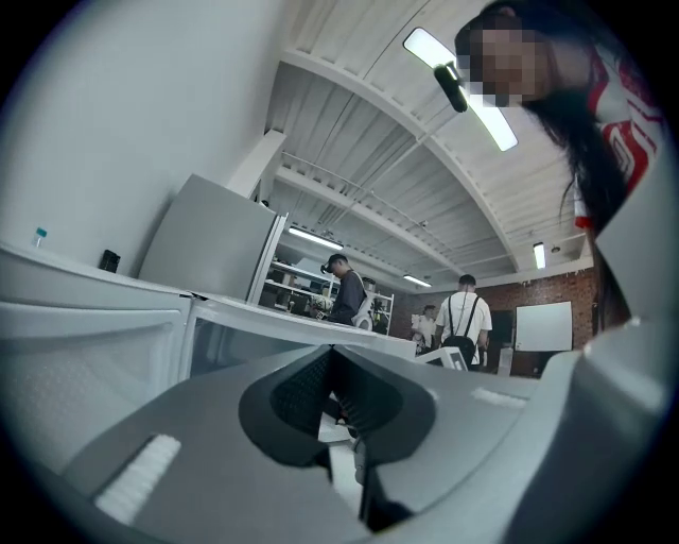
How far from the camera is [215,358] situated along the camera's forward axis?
13.81 inches

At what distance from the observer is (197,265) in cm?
54.4

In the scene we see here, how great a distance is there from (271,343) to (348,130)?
6.710 feet

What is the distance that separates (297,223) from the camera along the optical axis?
3.447m

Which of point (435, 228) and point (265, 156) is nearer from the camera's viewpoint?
point (265, 156)

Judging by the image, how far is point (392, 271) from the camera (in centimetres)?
419.9

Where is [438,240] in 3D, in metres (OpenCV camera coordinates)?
(2.057, -0.623, 2.946)

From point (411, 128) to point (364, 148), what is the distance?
64.8 centimetres

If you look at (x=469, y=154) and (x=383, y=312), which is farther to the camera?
(x=383, y=312)

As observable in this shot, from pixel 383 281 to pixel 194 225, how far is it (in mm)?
4115

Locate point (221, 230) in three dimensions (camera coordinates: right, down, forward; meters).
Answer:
(-0.521, -0.183, 0.611)

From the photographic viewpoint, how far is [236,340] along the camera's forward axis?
409mm

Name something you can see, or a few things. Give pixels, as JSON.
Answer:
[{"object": "brick wall", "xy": [507, 296]}]

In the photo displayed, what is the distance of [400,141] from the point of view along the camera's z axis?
1424 mm

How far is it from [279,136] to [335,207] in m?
1.448

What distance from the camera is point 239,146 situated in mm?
1012

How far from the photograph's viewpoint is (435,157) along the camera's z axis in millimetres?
1463

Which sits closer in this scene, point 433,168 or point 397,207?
point 433,168
